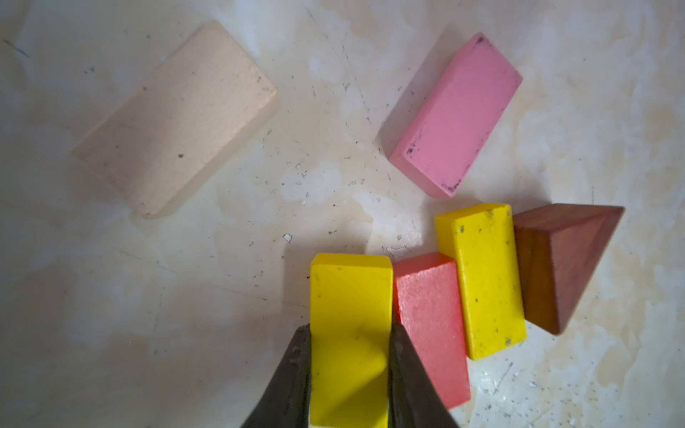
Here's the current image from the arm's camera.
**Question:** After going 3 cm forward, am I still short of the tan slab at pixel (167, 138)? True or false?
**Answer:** False.

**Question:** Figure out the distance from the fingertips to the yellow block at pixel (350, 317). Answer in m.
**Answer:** 0.016

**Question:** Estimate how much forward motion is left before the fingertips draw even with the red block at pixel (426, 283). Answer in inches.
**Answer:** 0.5

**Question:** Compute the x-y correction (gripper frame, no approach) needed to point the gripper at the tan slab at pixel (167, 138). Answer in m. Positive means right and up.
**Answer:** [-0.058, 0.071]

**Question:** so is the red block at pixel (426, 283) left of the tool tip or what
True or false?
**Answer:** False.

